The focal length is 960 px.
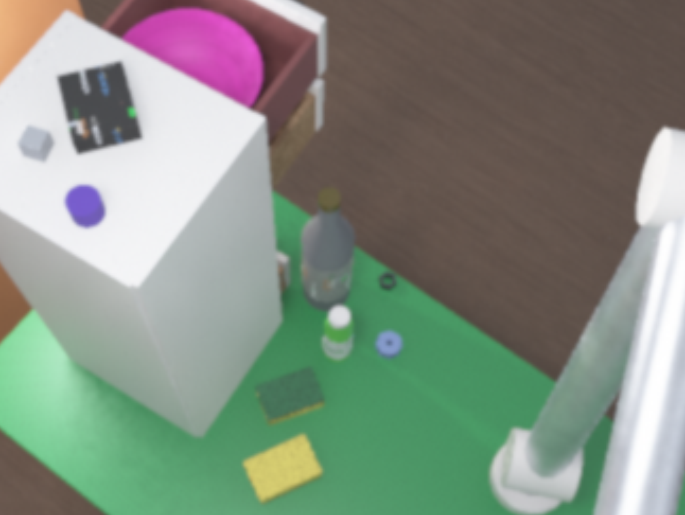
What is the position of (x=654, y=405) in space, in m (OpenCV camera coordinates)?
(0.264, 0.126, 0.810)

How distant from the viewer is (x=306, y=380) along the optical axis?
4.731ft

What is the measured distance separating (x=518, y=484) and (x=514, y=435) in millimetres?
68

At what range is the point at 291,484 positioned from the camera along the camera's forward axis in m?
1.367

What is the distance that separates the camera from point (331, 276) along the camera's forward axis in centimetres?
140.3

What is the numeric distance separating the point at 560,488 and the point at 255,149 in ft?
2.101

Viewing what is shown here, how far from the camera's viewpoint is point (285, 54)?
1.146 metres

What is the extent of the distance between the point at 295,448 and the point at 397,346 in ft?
0.747

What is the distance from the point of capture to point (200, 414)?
1.351 m

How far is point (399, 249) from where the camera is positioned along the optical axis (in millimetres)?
2396

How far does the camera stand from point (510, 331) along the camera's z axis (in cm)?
230.8

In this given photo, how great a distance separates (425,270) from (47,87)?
1.468 meters

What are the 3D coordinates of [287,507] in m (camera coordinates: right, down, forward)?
(-0.081, 0.369, 1.384)

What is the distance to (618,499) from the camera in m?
0.810

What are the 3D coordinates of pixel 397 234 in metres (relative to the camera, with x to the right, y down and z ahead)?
(0.137, -0.056, 2.413)

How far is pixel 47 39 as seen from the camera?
1.038 m

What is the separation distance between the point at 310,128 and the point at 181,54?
0.187 m
